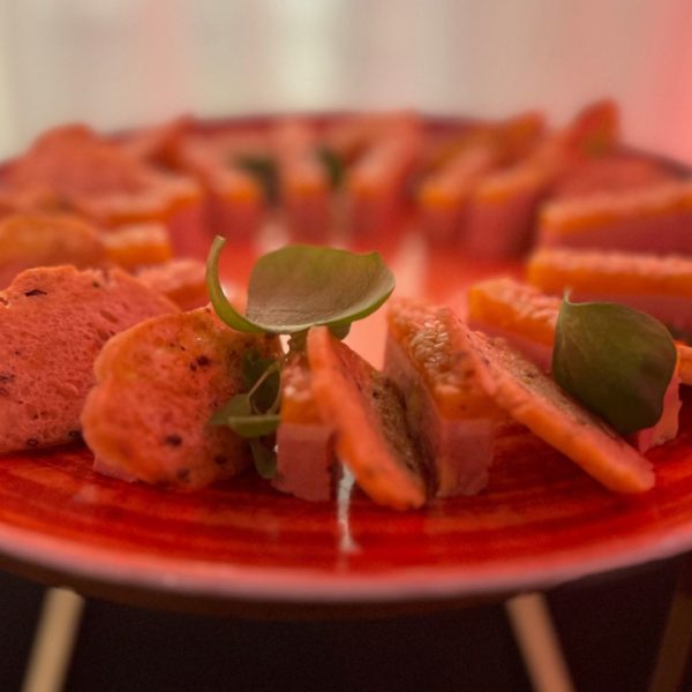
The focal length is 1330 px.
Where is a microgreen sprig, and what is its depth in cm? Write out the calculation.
Pixel: (290, 314)
Edges: (230, 427), (336, 249)
Span in pixels = sqrt((336 - 230)^2 + (427 - 249)^2) = 207 px
Real span ≈ 3.0 cm
Depth = focal length * real span / span in pixels = 1330 * 3.0 / 207 = 19.3 cm
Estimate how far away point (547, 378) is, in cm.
19.8
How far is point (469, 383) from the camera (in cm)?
17.8
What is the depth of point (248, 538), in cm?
17.3
